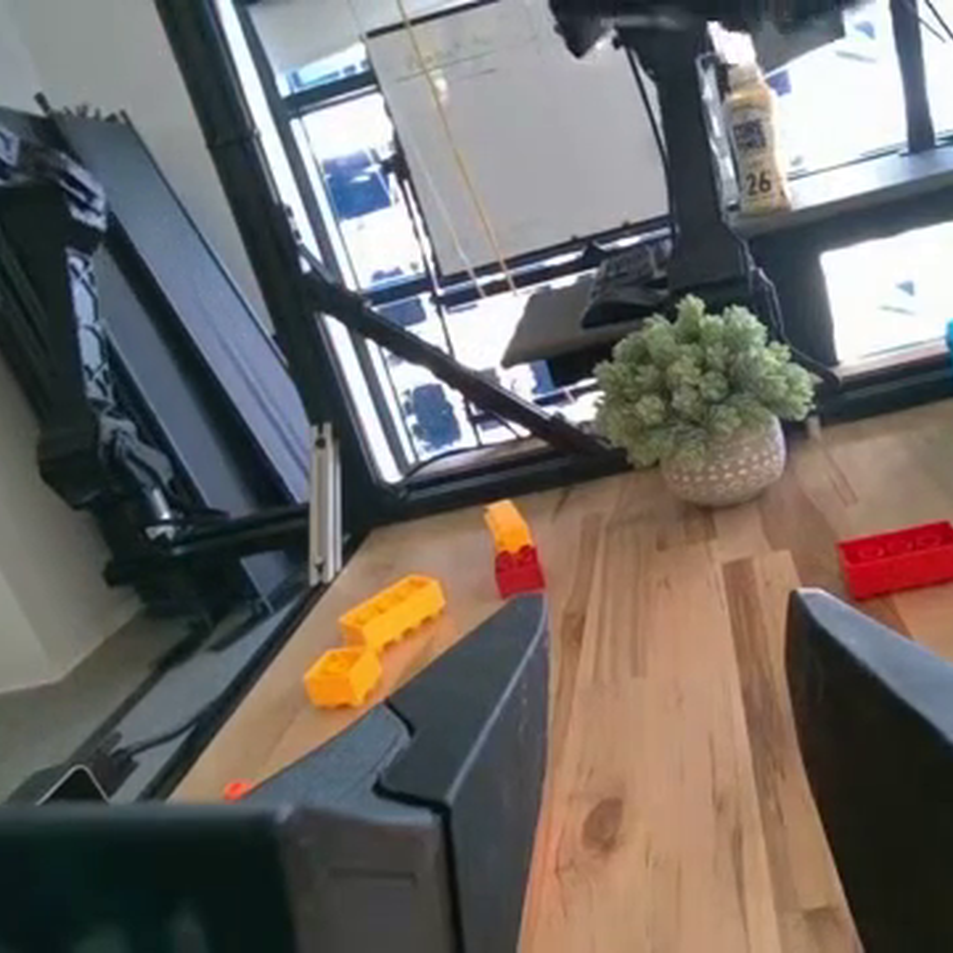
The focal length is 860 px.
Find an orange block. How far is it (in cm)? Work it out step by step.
Location: (387, 618)
Edges: (345, 642), (441, 585)
Size in the image = √((441 - 345)² + (642 - 585)²) = 112 px
True size ≈ 7.2 cm
Depth = focal length · true size / size in the image = 860 · 7.2 / 112 = 55.3 cm
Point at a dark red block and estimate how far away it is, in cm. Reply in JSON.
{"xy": [901, 559], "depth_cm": 46.3}
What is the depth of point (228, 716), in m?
0.528
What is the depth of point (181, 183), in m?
2.997
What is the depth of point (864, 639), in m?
0.090
